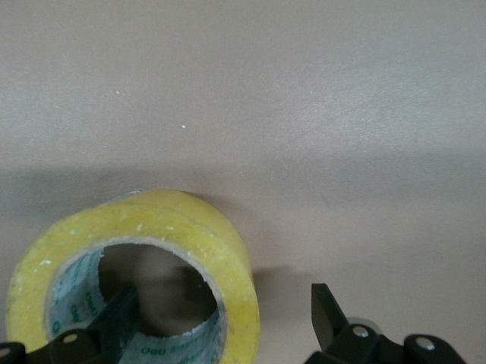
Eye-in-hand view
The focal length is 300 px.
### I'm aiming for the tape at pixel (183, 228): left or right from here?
left

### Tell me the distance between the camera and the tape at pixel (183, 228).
4.8 inches

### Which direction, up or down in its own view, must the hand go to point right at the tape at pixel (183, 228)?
up

